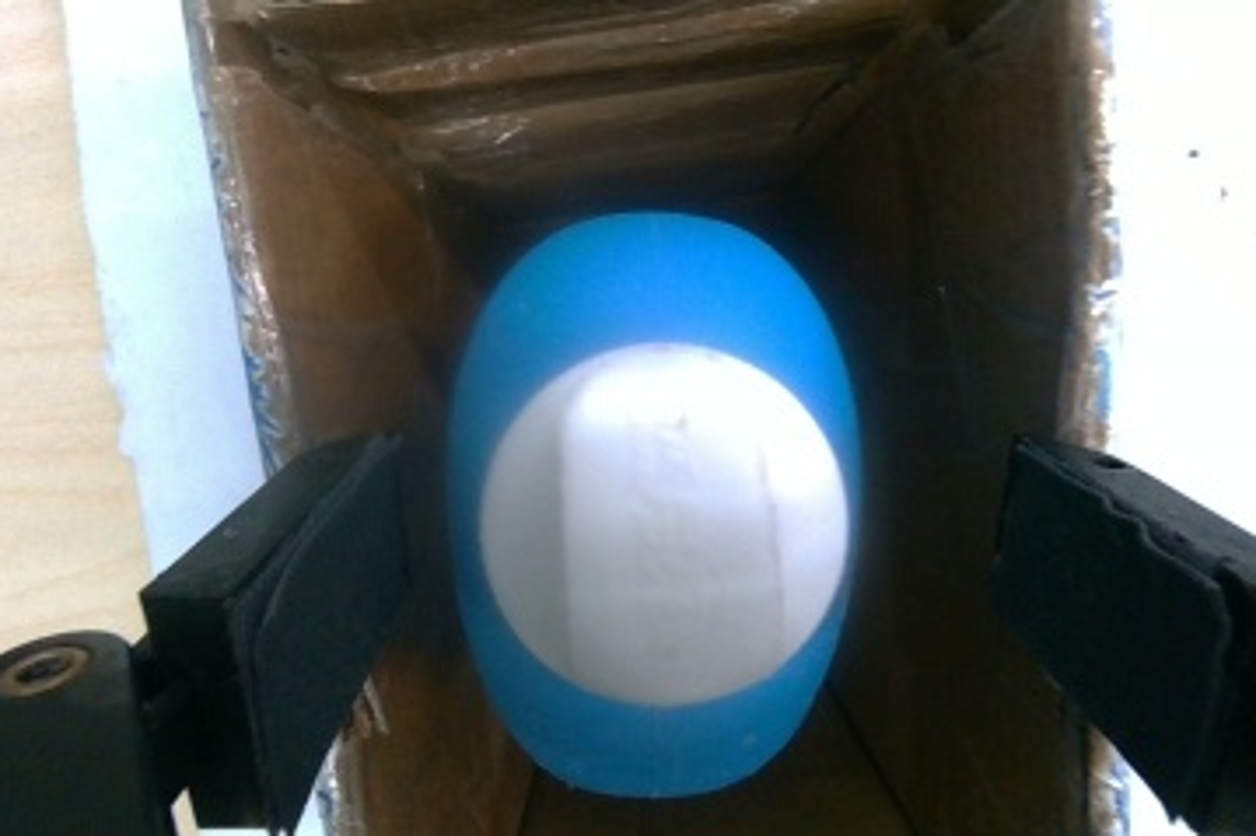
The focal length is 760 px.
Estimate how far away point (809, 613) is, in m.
0.06
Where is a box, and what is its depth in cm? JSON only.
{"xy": [872, 127], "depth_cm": 14.7}
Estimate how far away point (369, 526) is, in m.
0.08
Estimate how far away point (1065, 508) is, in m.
0.08
